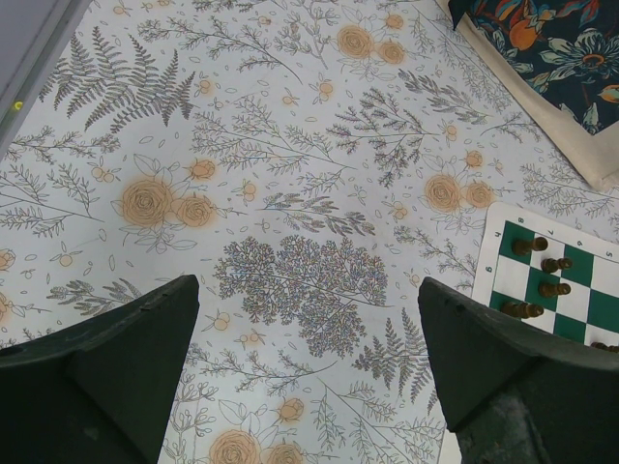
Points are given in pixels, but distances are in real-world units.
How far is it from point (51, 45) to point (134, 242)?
194 millimetres

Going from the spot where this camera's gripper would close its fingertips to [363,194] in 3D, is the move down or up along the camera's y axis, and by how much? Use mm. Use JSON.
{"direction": "up", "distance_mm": 58}

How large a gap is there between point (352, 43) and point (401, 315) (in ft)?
0.925

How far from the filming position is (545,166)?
0.409 m

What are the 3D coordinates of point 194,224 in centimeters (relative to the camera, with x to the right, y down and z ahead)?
(-10.0, -0.9, 32.6)

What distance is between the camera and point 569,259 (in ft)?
1.187

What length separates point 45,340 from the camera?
82 millimetres

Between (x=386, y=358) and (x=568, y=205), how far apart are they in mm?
265

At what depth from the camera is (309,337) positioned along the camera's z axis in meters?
0.326

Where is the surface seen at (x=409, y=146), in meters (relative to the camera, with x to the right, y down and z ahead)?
(0.100, -0.090, 0.382)

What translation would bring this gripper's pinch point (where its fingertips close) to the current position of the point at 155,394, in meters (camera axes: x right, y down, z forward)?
(-0.044, 0.028, -0.039)

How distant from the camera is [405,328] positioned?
344mm

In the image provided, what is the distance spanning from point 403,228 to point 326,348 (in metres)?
0.134

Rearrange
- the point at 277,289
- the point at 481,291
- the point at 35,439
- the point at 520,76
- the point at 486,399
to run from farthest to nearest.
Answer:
the point at 520,76
the point at 481,291
the point at 277,289
the point at 486,399
the point at 35,439

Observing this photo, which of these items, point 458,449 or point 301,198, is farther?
point 301,198

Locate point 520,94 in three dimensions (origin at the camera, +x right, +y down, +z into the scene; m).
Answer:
(0.232, -0.156, 0.412)

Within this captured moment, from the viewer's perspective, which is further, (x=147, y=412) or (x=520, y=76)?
(x=520, y=76)

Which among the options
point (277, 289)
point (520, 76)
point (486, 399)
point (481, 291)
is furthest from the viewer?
point (520, 76)

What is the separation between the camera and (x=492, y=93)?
1.361 ft

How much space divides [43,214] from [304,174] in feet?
0.727

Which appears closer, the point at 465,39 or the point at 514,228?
the point at 514,228

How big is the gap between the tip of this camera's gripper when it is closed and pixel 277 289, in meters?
0.184

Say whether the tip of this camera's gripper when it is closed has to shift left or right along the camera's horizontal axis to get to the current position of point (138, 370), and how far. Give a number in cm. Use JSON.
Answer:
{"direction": "left", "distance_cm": 4.4}

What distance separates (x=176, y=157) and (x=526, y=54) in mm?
356

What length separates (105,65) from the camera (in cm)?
33.8

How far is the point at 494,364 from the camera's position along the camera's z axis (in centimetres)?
8.6

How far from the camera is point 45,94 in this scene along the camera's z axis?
12.72 inches
